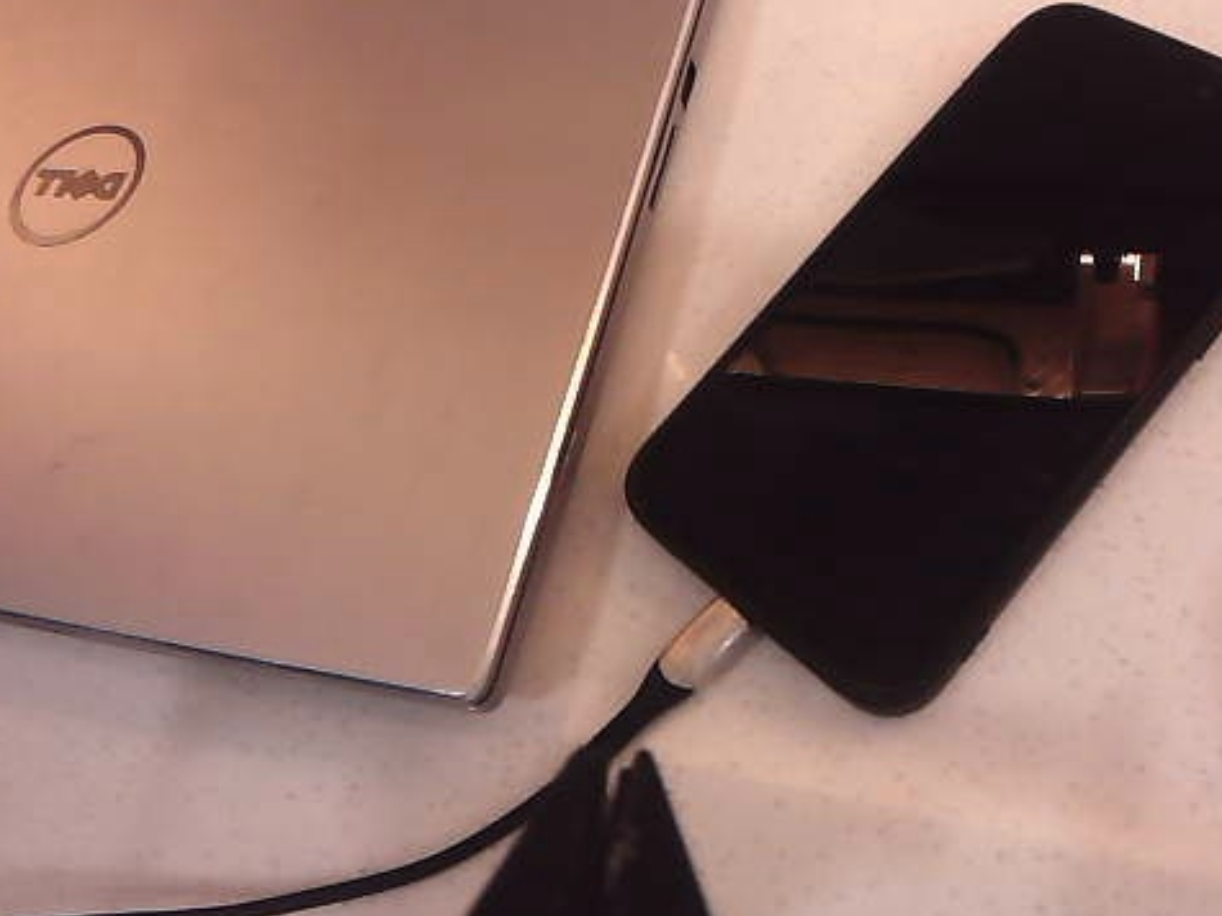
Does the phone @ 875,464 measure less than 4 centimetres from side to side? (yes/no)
no
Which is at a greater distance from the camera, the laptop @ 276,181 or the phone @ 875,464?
the laptop
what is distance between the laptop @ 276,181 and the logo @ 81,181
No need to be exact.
6 centimetres
